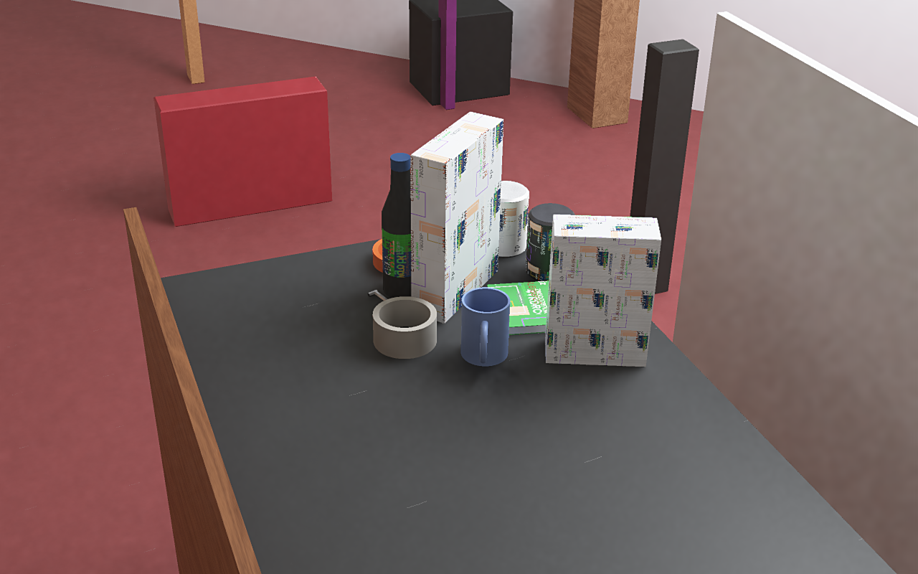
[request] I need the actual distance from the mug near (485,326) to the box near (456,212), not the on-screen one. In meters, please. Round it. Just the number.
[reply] 0.2
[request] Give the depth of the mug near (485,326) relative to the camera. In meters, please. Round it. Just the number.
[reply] 1.6
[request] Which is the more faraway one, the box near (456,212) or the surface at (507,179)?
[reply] surface at (507,179)
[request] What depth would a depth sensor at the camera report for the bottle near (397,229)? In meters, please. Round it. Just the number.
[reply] 1.8
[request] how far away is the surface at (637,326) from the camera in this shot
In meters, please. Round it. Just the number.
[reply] 1.6
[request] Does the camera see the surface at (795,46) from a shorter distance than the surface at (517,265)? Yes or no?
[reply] No
